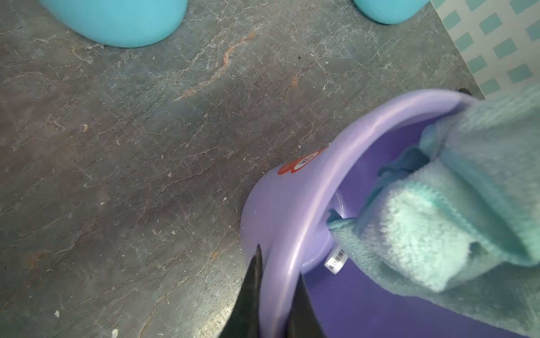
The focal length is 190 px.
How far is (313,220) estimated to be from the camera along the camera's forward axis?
0.065 m

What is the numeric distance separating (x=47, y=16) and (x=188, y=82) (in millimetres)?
185

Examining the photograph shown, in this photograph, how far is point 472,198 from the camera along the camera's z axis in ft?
0.218

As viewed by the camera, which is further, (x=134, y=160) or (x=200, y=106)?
(x=200, y=106)

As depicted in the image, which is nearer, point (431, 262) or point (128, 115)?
point (431, 262)

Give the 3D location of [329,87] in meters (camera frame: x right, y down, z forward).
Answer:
(0.101, -0.127, 0.331)

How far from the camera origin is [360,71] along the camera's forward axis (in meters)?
0.356

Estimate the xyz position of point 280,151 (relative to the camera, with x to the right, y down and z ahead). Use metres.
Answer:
(0.014, -0.019, 0.288)

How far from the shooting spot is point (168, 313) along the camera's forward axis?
0.720 feet

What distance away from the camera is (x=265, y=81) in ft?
0.995

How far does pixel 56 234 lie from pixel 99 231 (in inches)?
1.57

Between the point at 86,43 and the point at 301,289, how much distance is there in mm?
368

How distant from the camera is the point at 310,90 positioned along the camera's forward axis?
32.1 cm

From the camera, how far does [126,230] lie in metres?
0.224

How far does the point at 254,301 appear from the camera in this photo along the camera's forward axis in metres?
0.062

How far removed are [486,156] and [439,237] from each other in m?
0.030

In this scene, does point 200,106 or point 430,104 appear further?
point 200,106
